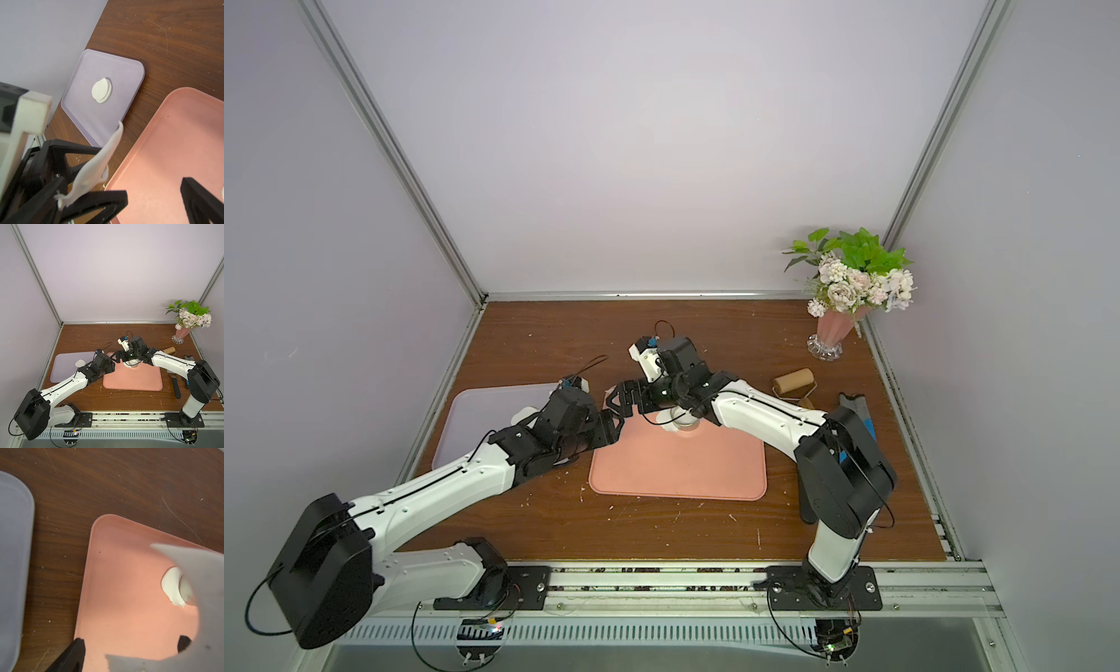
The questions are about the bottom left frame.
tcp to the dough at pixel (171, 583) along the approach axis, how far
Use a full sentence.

In the pointing direction, the distance still to close between the jaws and the dough at pixel (171, 583) is 5.3in.

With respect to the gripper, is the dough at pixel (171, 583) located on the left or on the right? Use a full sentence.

For alignment with the dough at pixel (171, 583), the direction of travel is right.

